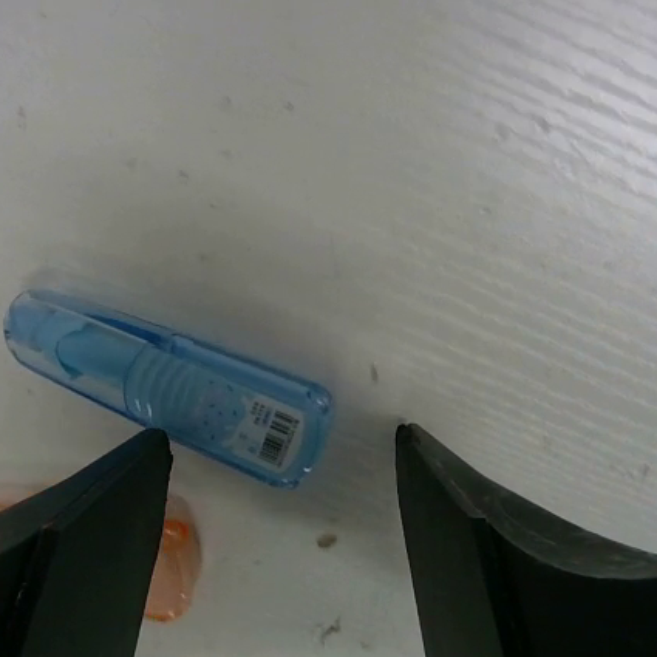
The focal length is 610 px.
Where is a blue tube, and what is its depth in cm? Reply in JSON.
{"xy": [169, 390], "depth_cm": 14.6}
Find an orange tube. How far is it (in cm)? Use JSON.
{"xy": [173, 565], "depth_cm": 16.5}
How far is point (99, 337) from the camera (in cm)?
15.0
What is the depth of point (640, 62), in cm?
12.7
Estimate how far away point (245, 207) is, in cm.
14.6
